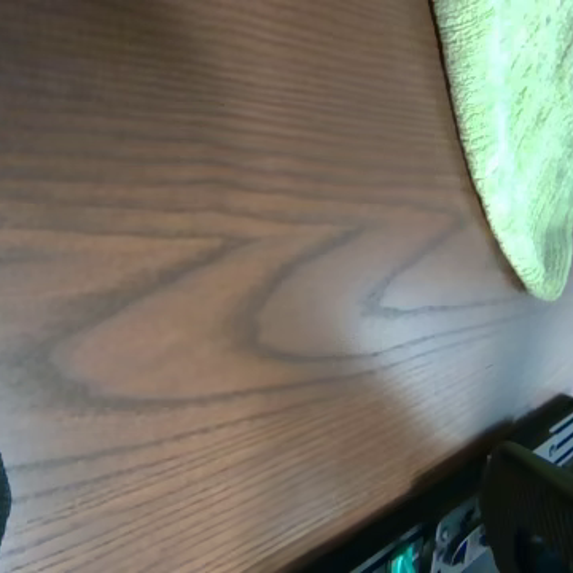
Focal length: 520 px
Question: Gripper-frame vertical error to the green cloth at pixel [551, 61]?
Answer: Up: 2.2 inches.

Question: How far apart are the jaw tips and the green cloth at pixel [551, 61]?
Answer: Approx. 16.2 inches.

